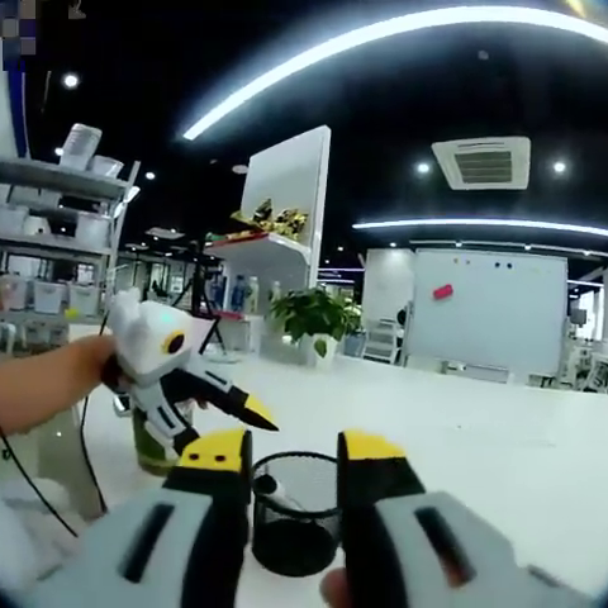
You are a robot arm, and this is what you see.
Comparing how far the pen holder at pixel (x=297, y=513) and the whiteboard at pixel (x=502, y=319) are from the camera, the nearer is the pen holder.
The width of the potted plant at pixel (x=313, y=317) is 246 mm.
